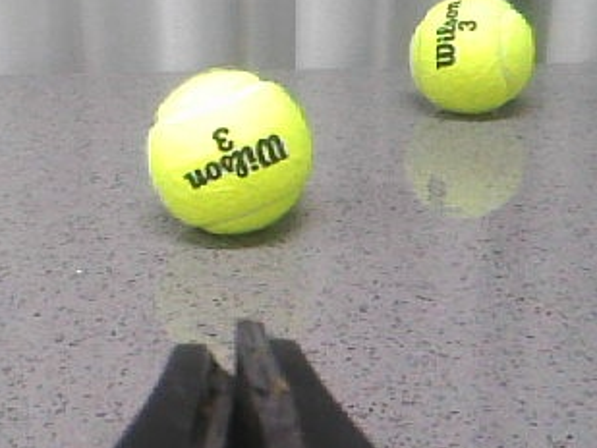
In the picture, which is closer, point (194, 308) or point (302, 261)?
point (194, 308)

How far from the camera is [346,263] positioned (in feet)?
1.234

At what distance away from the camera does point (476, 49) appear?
1.693 ft

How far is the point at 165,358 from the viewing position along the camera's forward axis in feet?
1.023

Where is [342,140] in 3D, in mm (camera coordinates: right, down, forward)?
(24, -46, 519)

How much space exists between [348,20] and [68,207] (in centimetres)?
29.6

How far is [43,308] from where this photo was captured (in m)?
0.345

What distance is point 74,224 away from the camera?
16.37 inches

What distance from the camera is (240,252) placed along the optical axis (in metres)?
0.388

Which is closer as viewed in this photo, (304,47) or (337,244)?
(337,244)

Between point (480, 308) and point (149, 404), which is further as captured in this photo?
point (480, 308)

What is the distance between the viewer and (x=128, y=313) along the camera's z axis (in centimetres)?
34.0

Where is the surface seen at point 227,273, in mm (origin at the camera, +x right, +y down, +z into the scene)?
(-28, 19, 370)

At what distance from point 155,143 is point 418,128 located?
0.646ft

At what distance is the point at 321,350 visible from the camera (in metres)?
0.317

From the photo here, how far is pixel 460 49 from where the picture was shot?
0.519 m

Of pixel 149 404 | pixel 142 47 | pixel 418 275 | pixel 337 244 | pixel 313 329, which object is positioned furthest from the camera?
pixel 142 47

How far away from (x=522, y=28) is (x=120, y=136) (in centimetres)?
23.1

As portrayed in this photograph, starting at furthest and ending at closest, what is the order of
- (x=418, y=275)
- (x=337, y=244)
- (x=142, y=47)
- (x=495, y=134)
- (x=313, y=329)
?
(x=142, y=47)
(x=495, y=134)
(x=337, y=244)
(x=418, y=275)
(x=313, y=329)

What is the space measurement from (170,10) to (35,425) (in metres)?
0.417

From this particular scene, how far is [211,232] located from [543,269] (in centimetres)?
13.5

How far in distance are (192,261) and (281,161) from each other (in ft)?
0.177

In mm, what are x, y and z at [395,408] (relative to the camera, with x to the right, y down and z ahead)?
(28, 54, 286)
